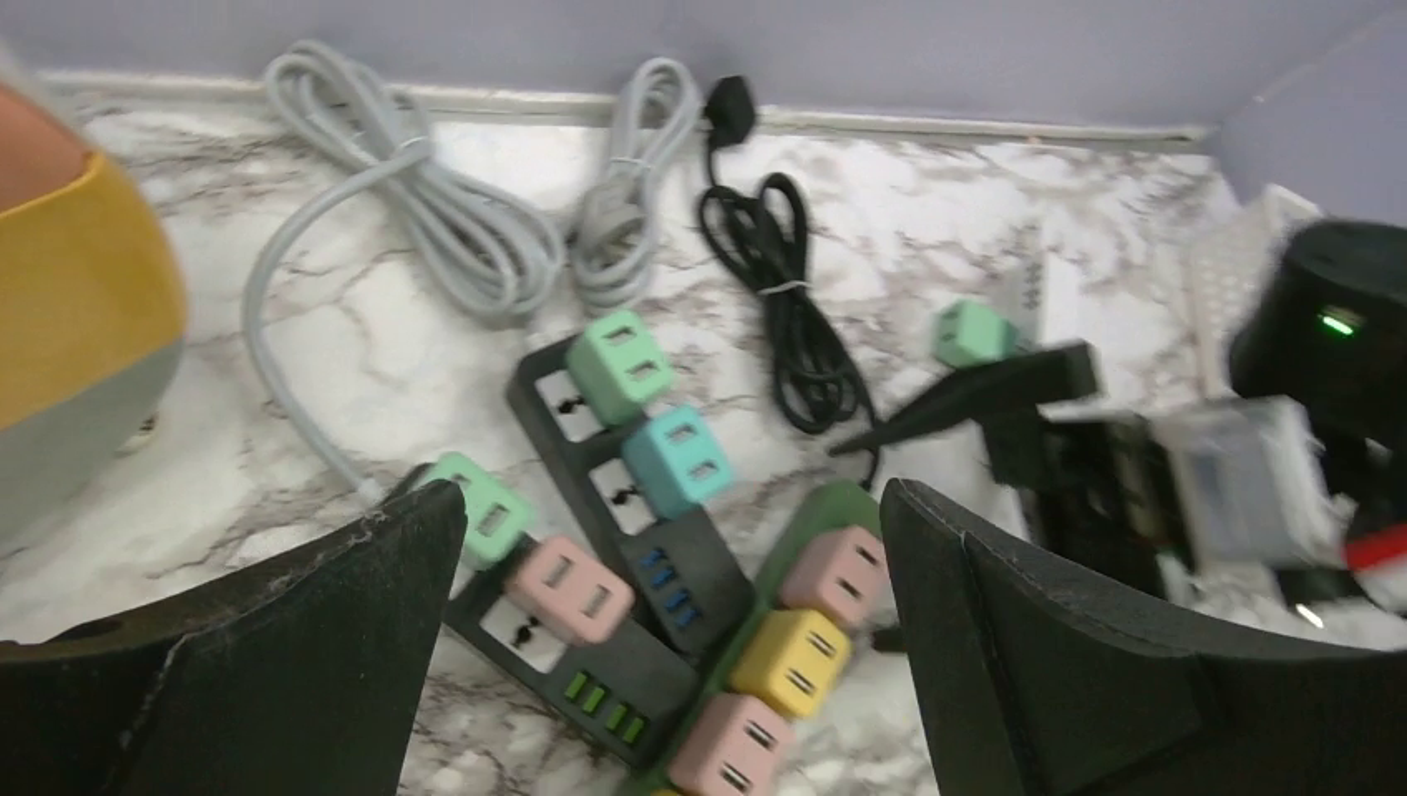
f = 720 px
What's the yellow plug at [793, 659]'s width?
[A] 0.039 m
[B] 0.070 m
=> A
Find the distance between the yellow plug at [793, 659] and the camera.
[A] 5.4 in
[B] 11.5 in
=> B
